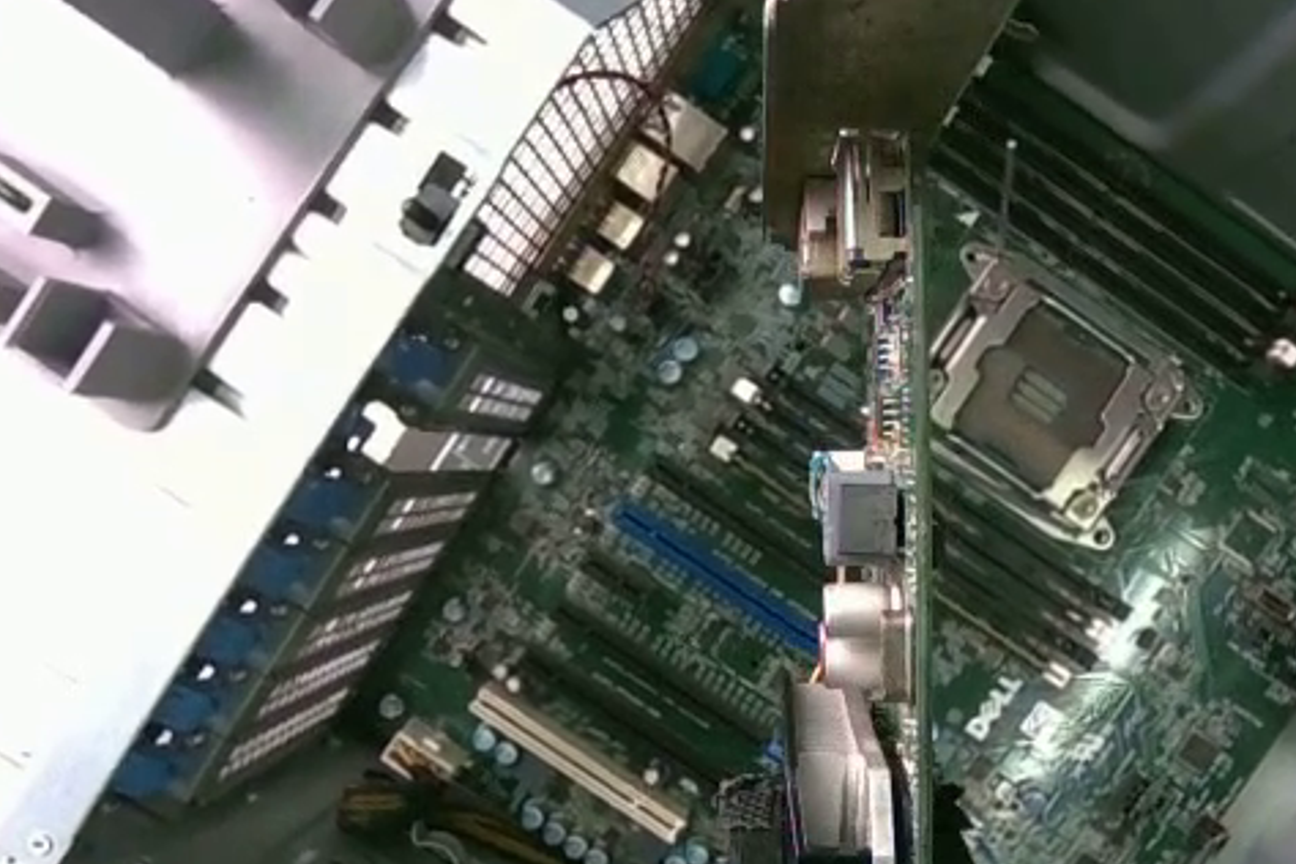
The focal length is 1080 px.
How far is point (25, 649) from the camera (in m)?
0.401
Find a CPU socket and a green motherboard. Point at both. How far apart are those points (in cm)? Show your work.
CPU socket: at (1054, 403), depth ≈ 37.9 cm
Green motherboard: at (611, 635), depth ≈ 38.2 cm
Gap in the image plane ≈ 17.7 cm
Depth gap = 38.2 − 37.9 = 0.3 cm
Distance = √(gap in the image plane² + depth gap²) = √(17.7² + 0.3²) = 17.7 cm
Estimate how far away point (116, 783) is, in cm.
24.4
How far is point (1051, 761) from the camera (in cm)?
38.7
